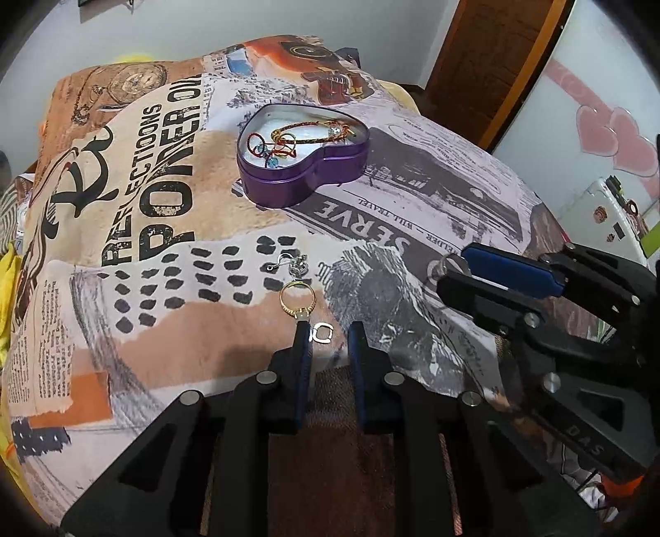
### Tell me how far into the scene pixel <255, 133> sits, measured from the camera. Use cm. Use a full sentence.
From the viewpoint of this photo, pixel <255, 133> is 17.2 cm away.

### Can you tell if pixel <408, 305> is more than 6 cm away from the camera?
yes

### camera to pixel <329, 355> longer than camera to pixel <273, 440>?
yes

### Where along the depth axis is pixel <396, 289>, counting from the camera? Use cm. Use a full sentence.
The camera sees pixel <396, 289> at a depth of 14.1 cm.

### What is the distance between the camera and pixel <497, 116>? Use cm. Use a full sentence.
Pixel <497, 116> appears at a camera distance of 81.4 cm.

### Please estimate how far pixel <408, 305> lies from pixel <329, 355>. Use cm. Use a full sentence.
The real-world distance between pixel <408, 305> and pixel <329, 355> is approximately 5.2 cm.

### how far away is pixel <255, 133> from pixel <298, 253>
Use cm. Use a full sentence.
Between pixel <298, 253> and pixel <255, 133>, the distance is 10.6 cm.

